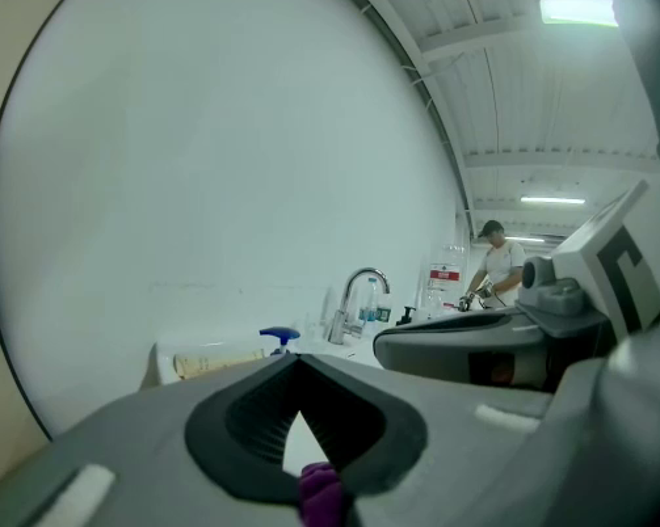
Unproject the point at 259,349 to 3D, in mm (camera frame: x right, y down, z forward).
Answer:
(-167, 214, 443)

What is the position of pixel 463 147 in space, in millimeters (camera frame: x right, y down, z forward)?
(1817, -1479, 2197)

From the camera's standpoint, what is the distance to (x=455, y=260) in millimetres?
1319

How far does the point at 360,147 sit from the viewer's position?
2.464ft

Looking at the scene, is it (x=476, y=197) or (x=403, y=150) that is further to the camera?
(x=476, y=197)

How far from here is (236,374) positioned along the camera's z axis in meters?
0.08

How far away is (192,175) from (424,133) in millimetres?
1923

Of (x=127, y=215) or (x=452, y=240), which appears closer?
(x=127, y=215)

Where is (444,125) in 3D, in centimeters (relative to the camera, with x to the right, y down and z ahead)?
(126.9, -143.3, 174.7)

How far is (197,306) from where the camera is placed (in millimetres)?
353

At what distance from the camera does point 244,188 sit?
1.341 feet

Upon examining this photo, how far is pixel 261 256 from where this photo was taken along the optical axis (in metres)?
0.47

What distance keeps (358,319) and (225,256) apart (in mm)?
579

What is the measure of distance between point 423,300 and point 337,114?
4.709 feet

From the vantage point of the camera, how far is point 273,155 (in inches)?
17.97

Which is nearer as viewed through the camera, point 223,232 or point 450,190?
point 223,232

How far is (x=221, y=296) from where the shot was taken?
0.39m

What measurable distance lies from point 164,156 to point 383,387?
463 millimetres

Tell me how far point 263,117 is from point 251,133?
6.6 cm

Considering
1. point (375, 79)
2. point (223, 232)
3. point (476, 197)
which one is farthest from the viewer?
point (476, 197)

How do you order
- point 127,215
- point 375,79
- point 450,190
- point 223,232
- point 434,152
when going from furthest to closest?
point 450,190 > point 434,152 > point 375,79 > point 223,232 > point 127,215

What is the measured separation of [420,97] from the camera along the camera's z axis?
1536 millimetres

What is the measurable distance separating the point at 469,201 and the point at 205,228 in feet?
13.60
